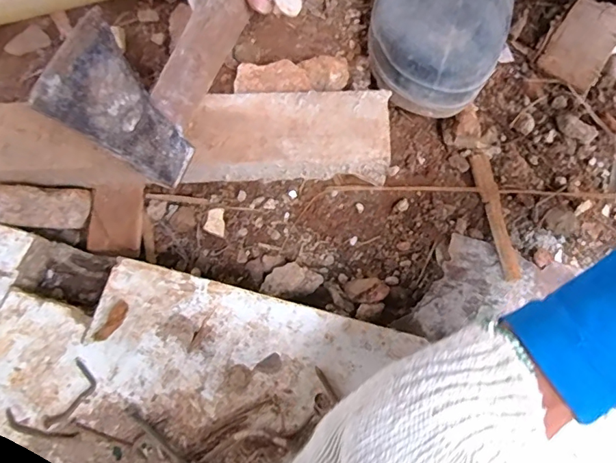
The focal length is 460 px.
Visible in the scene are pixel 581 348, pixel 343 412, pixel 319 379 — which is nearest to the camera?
pixel 581 348

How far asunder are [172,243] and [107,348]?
0.094 metres

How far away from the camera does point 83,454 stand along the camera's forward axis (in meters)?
0.255

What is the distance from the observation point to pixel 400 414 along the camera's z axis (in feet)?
0.660

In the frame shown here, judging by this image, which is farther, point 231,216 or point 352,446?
point 231,216

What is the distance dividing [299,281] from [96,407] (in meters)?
0.144

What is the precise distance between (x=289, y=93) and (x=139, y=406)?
0.748ft

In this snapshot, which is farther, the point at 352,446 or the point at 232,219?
the point at 232,219

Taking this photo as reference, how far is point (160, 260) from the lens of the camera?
34.1 centimetres

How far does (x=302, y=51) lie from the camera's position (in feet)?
1.258

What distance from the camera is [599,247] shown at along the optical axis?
345 millimetres

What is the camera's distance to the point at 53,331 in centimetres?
27.5

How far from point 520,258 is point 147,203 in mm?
280

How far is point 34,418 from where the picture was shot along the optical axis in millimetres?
260

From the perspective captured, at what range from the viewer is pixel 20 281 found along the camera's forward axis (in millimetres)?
289

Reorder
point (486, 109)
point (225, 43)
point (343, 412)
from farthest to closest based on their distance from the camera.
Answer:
point (486, 109), point (225, 43), point (343, 412)

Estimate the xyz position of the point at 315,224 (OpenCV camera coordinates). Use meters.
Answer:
(0.006, -0.005, 0.345)

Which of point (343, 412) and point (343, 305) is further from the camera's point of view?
point (343, 305)

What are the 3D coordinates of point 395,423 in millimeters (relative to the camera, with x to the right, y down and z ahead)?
(38, 84, 199)

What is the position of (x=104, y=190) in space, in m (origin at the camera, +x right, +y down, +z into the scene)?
(-0.154, -0.031, 0.344)

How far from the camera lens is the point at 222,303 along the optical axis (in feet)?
0.926

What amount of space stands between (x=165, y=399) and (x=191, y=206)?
141 millimetres

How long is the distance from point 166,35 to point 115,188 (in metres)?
0.137
